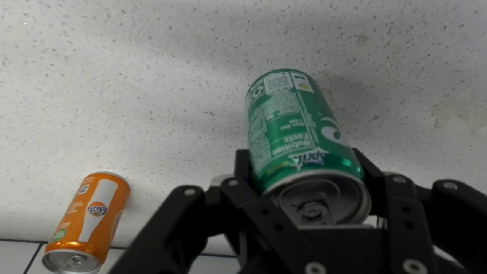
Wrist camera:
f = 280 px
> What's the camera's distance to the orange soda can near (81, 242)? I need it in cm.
26.9 centimeters
